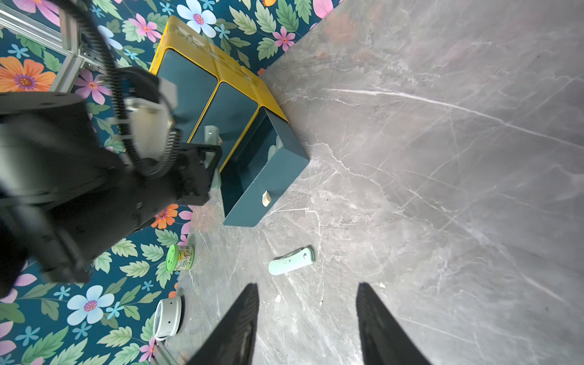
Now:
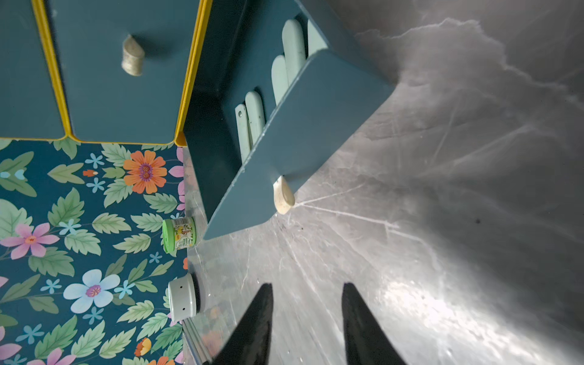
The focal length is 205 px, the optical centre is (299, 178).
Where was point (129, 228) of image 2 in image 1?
[136, 254]
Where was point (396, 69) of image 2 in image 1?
[310, 155]
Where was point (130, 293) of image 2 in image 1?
[117, 315]
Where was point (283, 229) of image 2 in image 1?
[263, 227]
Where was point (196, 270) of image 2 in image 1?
[185, 292]
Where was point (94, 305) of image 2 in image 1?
[85, 320]
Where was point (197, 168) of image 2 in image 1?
[222, 193]
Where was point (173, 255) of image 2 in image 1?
[163, 285]
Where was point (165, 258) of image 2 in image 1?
[155, 288]
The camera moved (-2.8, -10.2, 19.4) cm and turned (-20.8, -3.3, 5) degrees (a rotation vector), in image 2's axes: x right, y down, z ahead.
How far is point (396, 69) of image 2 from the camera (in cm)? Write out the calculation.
Match in image 1: (310, 155)
Lens distortion: small, but non-square pixels can throw off triangulation
Estimated depth ≈ 12.3 cm
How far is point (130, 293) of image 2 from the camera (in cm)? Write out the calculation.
Match in image 1: (117, 315)
Lens distortion: small, but non-square pixels can throw off triangulation
Estimated depth ≈ 52.7 cm
